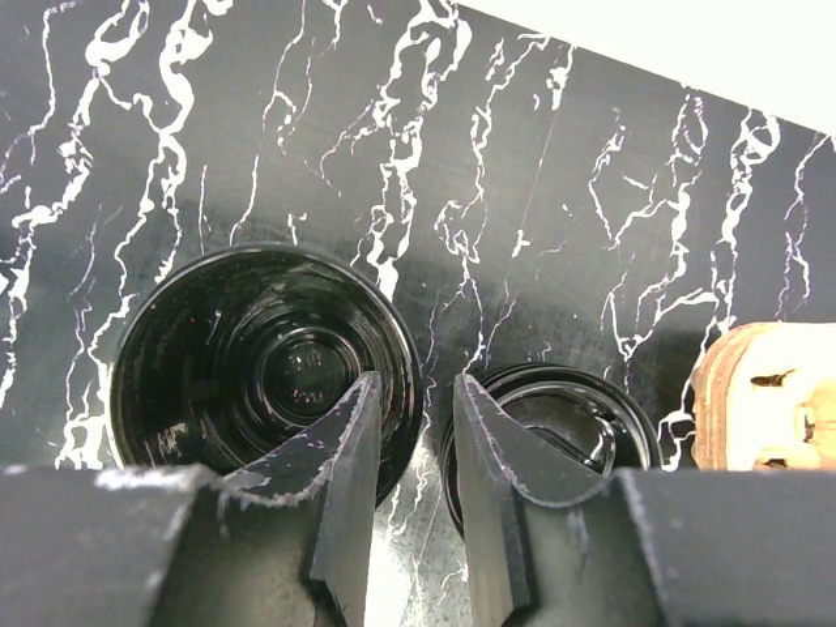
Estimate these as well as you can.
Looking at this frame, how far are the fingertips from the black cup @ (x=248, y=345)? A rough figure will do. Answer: About 10 cm.
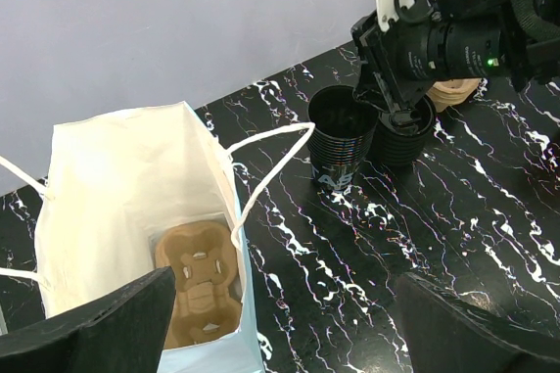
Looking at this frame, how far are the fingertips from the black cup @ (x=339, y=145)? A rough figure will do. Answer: About 35 cm.
